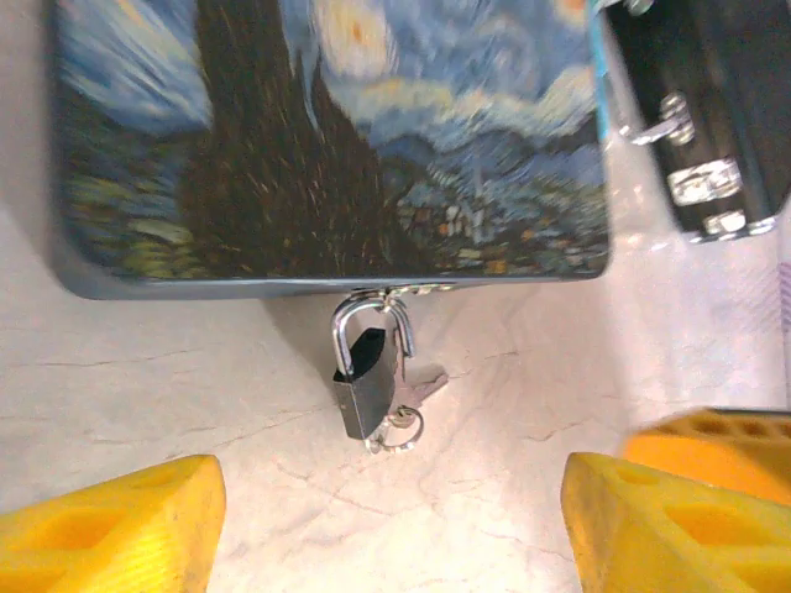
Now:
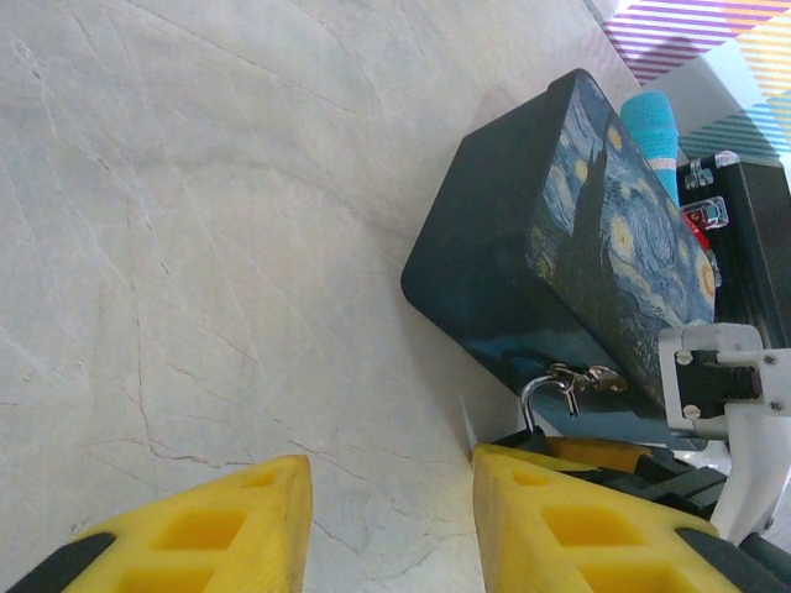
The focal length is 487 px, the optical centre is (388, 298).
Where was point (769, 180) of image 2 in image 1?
out of view
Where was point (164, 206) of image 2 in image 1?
out of view
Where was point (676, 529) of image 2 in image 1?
on the gripper
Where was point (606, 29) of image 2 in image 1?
out of view
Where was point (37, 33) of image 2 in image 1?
out of view
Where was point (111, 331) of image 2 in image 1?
out of view
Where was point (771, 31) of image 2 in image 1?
out of view
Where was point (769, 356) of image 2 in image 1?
moved
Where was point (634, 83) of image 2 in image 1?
out of view
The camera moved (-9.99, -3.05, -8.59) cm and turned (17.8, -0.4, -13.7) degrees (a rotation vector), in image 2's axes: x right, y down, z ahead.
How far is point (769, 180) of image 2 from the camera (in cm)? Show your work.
Match in image 1: out of view, so can't triangulate
Depth ≈ 48.8 cm
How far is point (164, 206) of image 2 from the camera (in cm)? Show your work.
Match in image 1: out of view, so can't triangulate
Depth ≈ 17.2 cm
